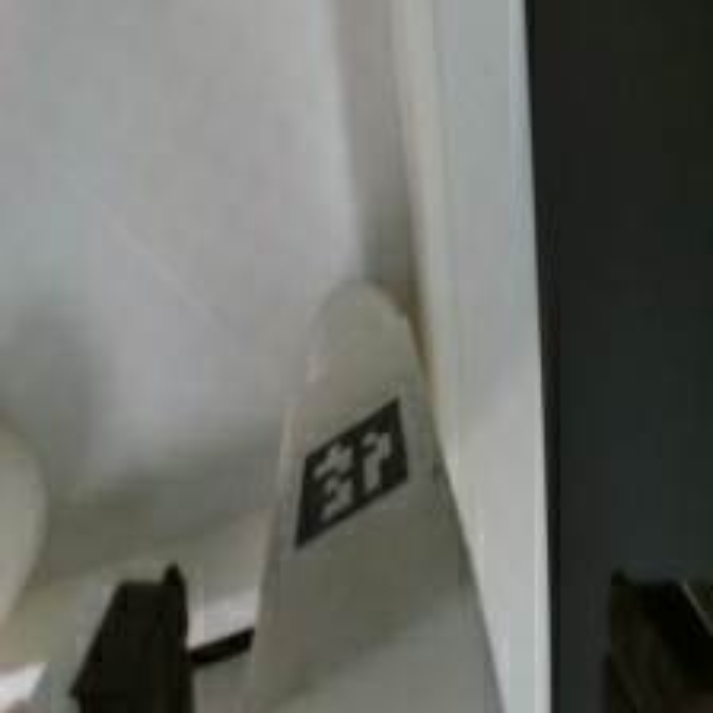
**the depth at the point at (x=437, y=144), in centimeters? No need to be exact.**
12 centimeters.

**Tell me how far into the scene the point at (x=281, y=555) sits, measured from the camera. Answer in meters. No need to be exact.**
0.09 meters.

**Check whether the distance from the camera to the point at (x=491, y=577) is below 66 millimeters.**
Nope.

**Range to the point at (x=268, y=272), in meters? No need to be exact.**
0.15 meters.

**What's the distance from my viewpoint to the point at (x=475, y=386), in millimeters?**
134 millimeters.

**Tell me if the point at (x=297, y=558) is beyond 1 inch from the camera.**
Yep.

